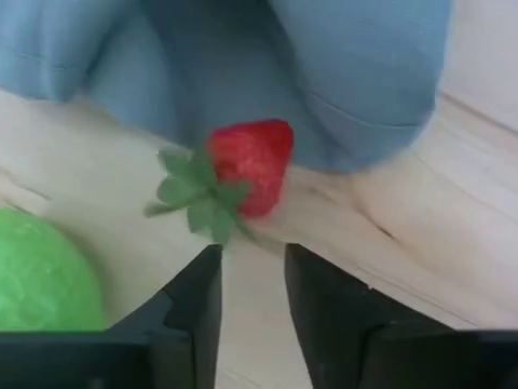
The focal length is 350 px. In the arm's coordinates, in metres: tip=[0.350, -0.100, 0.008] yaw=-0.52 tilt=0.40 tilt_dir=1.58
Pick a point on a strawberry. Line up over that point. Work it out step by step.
Strawberry: at (245, 168)
Going straight down, the gripper lands at: (260, 247)
Gap right in the picture: about -0.002 m
Gap up in the picture: about 0.027 m
Picture right, in the arm's axes = (cos(yaw), sin(yaw)) = (cos(-0.52), sin(-0.52)) = (0.868, -0.497)
Picture up, in the arm's axes = (-sin(yaw), cos(yaw)) = (0.497, 0.868)
Move = gap right * picture right + gap up * picture up = -0.002 * (0.868, -0.497) + 0.027 * (0.497, 0.868) = (0.012, 0.024) m
Target = tip + move = (0.350, -0.100) + (0.012, 0.024) = (0.362, -0.076) m
Length of the move = sqrt(0.012^2 + 0.024^2) = 0.027 m
Lined up already (within 0.02 m)? 0.027 >= 0.02, so no
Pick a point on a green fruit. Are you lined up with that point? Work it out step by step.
Green fruit: at (10, 269)
Going straight down, the gripper lands at: (260, 247)
Gap right in the picture: about -0.071 m
Gap up in the picture: about -0.004 m
Picture right, in the arm's axes = (cos(yaw), sin(yaw)) = (cos(-0.52), sin(-0.52)) = (0.868, -0.497)
Picture up, in the arm's axes = (-sin(yaw), cos(yaw)) = (0.497, 0.868)
Move = gap right * picture right + gap up * picture up = -0.071 * (0.868, -0.497) + (-0.004) * (0.497, 0.868) = (-0.064, 0.032) m
Target = tip + move = (0.350, -0.100) + (-0.064, 0.032) = (0.286, -0.068) m
Length of the move = sqrt((-0.064)^2 + 0.032^2) = 0.072 m
Lined up (within 0.02 m)? 0.072 >= 0.02, so no
